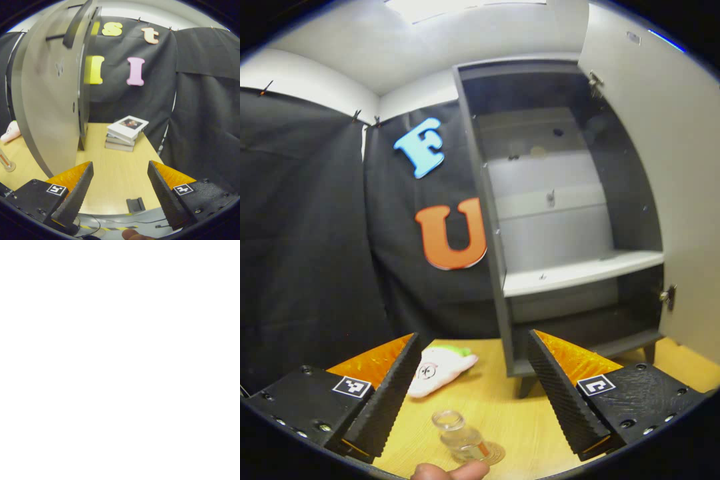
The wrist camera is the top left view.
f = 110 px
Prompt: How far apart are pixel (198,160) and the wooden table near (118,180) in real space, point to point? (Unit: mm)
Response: 810 millimetres

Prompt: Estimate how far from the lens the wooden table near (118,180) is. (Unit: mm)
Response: 371 millimetres

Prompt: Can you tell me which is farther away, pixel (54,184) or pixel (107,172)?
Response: Pixel (107,172)

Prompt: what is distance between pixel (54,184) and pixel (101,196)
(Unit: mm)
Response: 322 millimetres

